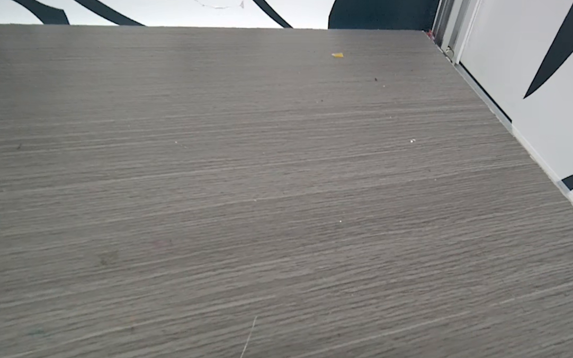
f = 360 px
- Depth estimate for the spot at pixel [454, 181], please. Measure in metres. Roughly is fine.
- The spot at pixel [454, 181] is at a depth of 0.25 metres.
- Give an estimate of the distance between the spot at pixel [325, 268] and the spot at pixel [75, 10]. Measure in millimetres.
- A straight line from the spot at pixel [325, 268] to the spot at pixel [75, 10] would be 376 millimetres long.
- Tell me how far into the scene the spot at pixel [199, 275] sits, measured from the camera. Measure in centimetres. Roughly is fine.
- The z-distance from the camera to the spot at pixel [199, 275] is 19 centimetres.
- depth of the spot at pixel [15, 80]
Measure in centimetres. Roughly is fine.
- Looking through the camera, the spot at pixel [15, 80] is about 33 centimetres away.
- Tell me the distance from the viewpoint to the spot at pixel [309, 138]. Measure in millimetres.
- The range from the camera to the spot at pixel [309, 138] is 281 millimetres.
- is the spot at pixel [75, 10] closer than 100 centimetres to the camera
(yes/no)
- Yes
